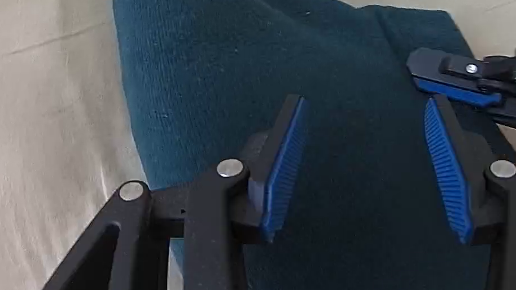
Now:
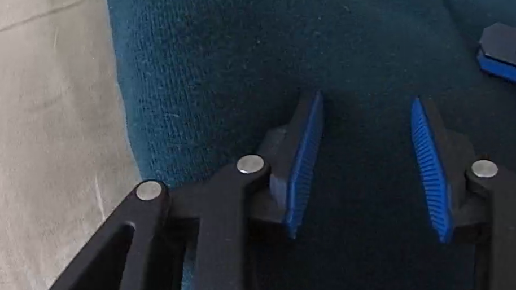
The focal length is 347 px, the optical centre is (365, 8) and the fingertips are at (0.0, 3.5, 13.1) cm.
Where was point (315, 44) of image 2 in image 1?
[278, 67]
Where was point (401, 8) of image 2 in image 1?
[347, 35]
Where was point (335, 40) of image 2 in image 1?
[294, 65]
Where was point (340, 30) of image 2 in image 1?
[297, 56]
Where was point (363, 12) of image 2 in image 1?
[315, 39]
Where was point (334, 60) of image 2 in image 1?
[294, 81]
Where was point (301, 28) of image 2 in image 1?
[267, 51]
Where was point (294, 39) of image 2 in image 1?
[262, 58]
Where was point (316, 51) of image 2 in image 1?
[279, 73]
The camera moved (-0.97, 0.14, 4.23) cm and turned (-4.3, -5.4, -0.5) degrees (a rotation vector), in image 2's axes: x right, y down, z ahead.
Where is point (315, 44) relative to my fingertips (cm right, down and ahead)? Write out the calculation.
In image 1: (278, 67)
Lens distortion: small
With the camera's turn undone = (278, 67) rotated by (4.3, 5.4, 0.5) degrees = (312, 39)
Shift in y = 39 - 44 = -5 px, too small to triangulate
Estimated depth ≈ 13.0 cm
Right of the camera = (x - centre x) * depth / focal length = (315 - 365) * 13.0 / 347 = -1.9 cm
Down from the camera = (y - centre y) * depth / focal length = (44 - 8) * 13.0 / 347 = 1.3 cm
From the fingertips = (right, down, depth) - fingertips = (-1.9, 1.3, 13.0) - (0.0, 3.5, 13.1) = (-1.9, -2.2, -0.1) cm
If I closed now, would that point be between the fingertips? no
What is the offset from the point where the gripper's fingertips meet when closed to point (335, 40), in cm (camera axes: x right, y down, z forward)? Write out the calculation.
In image 1: (294, 65)
Lens distortion: too large to triangulate
Estimated depth ≈ 13.6 cm
Right of the camera = (x - centre x) * depth / focal length = (335 - 365) * 13.6 / 347 = -1.2 cm
Down from the camera = (y - centre y) * depth / focal length = (40 - 8) * 13.6 / 347 = 1.3 cm
From the fingertips = (right, down, depth) - fingertips = (-1.2, 1.3, 13.6) - (0.0, 3.5, 13.1) = (-1.2, -2.2, 0.5) cm
If I closed now, would that point be between the fingertips? no
